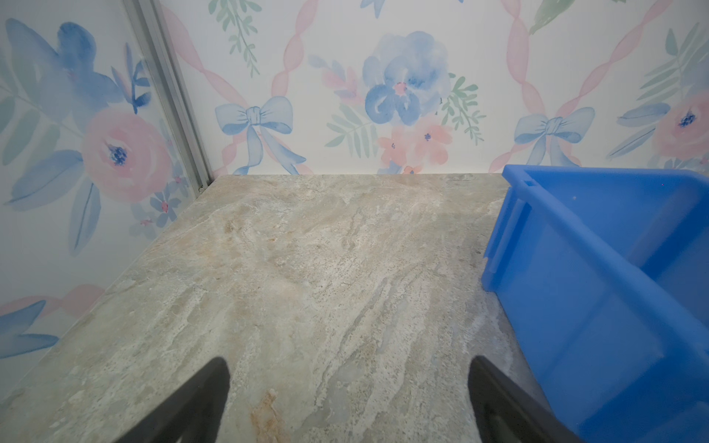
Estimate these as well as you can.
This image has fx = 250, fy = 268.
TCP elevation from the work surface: 10.3 cm
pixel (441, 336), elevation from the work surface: 0.0 cm
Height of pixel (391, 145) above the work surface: 4.2 cm
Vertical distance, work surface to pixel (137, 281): 0.0 cm
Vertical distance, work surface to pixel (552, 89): 13.0 cm
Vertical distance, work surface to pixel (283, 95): 12.6 cm
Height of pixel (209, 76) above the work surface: 15.6 cm
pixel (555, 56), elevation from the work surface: 17.6 cm
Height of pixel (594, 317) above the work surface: 8.4 cm
